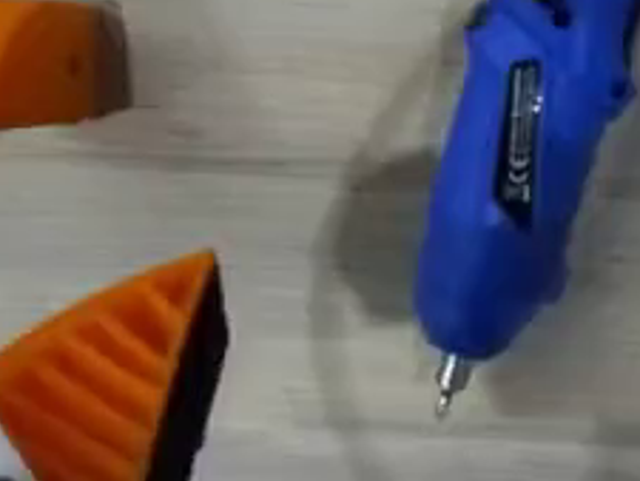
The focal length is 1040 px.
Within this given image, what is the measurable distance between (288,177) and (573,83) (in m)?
0.11

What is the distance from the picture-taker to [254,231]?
0.37 m

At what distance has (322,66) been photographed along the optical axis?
357 millimetres

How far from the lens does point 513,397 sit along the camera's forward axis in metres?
0.36

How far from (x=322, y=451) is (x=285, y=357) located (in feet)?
0.12

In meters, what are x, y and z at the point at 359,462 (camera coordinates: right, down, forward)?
(0.015, 0.080, 0.377)

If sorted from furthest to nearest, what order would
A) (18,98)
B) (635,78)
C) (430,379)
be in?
1. (430,379)
2. (635,78)
3. (18,98)

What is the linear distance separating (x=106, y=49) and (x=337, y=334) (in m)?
0.13

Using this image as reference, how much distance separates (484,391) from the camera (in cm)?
36.5

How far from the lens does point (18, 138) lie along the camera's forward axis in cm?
38.1

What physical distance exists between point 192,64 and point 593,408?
0.603ft

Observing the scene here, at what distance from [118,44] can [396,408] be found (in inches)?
6.29

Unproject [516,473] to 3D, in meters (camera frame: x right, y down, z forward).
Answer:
(0.070, 0.083, 0.367)

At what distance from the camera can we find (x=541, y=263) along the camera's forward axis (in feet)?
1.03

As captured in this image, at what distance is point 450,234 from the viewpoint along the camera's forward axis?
1.038ft

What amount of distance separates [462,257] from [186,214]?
108 millimetres

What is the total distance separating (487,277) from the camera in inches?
12.34

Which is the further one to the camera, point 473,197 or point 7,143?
point 7,143

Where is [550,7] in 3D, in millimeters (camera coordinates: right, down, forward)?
(69, -70, 303)

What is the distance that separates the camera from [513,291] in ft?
1.04

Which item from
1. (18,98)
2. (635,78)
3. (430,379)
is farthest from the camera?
(430,379)

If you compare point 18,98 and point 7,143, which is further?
point 7,143
